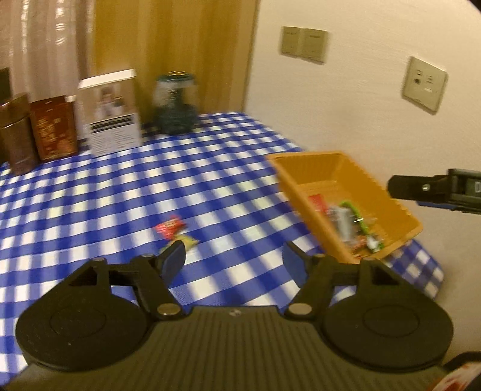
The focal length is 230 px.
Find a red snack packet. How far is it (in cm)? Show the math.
Position in the image: (173, 226)
Opposite edges: (161, 235), (179, 217)
Size in pixels = √((179 − 161)² + (235 − 217)²) = 25 px
Real size ≈ 3.9 cm
Distance from the camera = focal length × real size / size in pixels = 230 × 3.9 / 25 = 35.9 cm
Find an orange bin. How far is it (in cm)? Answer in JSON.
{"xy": [331, 175], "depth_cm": 49.0}
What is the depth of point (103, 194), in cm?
38.3
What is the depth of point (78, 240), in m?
0.290
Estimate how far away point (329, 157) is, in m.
0.468
